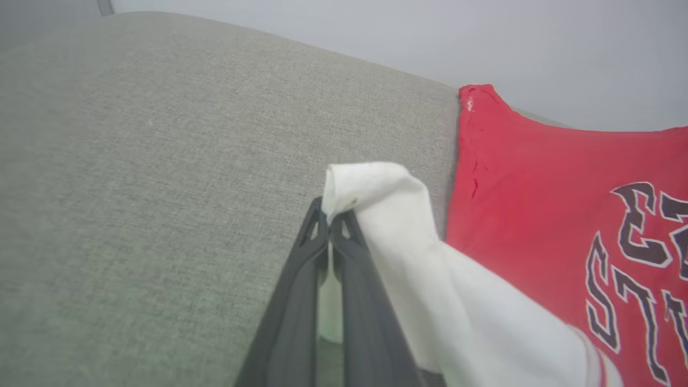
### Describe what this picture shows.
A dark two-fingered gripper holds a piece of white fabric over a grey textured surface, with a red lettered cloth lying to the right.

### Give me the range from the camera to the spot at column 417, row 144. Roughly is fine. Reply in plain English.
In camera coordinates, the spot at column 417, row 144 has a depth of 225 mm.

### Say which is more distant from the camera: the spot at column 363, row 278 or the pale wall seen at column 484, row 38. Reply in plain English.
In this photo, of the spot at column 363, row 278 and the pale wall seen at column 484, row 38, the more distant one is the pale wall seen at column 484, row 38.

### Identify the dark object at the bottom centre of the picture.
a two-fingered gripper

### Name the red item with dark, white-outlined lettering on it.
a piece of red fabric, likely a shirt

